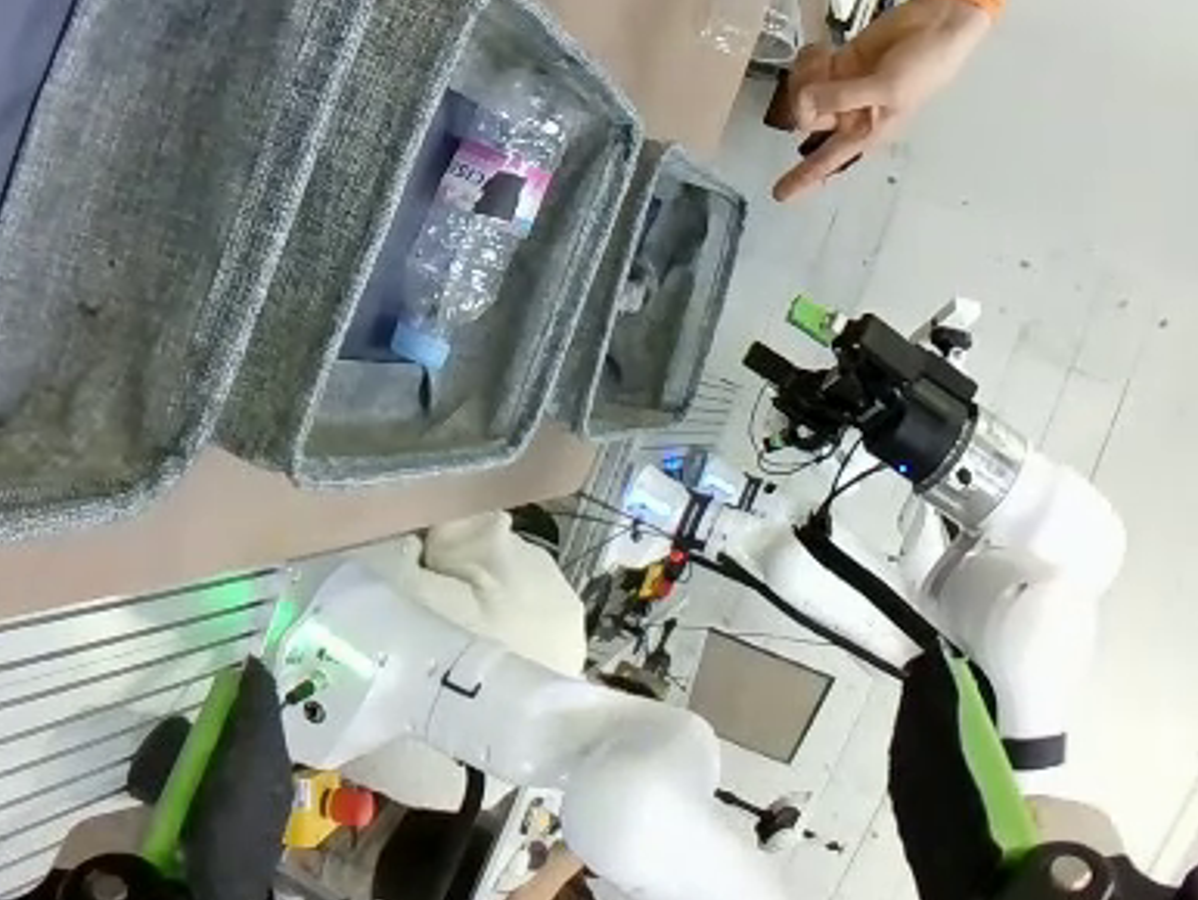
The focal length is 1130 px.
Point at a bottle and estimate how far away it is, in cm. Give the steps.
Pixel: (498, 178)
Edge pixels: (435, 203), (517, 240)
Size in pixels = √((517 - 435)² + (240 - 203)²) = 90 px
Real size ≈ 4.9 cm
Distance = focal length · real size / size in pixels = 1130 · 4.9 / 90 = 61.5 cm
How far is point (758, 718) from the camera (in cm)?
281.1
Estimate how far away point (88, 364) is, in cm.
36.7
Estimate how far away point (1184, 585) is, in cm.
322.6
